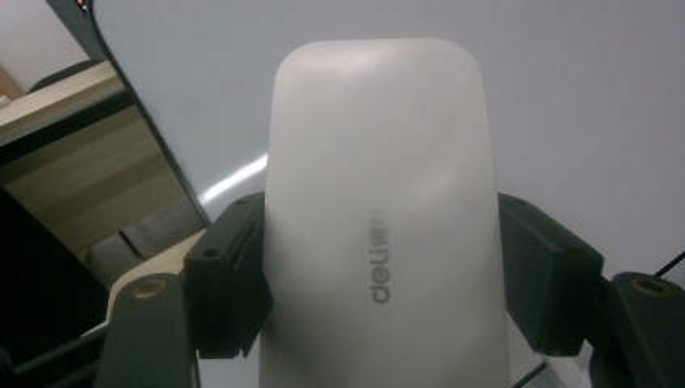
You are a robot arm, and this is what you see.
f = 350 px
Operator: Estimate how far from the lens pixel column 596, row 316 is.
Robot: About 2.6in from the camera.
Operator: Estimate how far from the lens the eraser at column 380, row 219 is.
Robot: About 3.5in from the camera.
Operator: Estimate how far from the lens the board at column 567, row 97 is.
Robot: About 8.2in from the camera.
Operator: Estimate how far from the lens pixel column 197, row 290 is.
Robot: About 2.7in from the camera.
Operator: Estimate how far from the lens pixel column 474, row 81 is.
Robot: About 4.0in from the camera.
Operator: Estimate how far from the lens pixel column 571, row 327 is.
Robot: About 2.8in from the camera.
